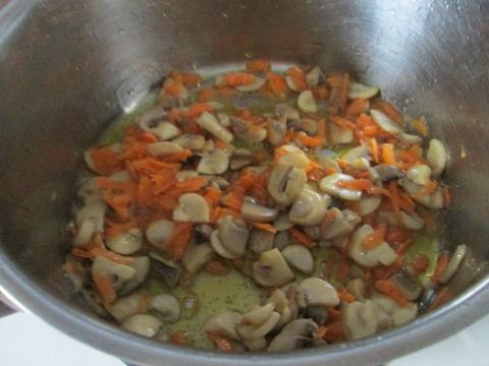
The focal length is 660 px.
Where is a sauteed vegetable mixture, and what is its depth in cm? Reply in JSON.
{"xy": [263, 212], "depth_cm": 35.2}
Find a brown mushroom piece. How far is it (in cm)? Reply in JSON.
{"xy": [293, 336], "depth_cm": 30.9}
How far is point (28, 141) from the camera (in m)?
0.356
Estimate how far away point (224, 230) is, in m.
0.347
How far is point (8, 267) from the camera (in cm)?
27.3
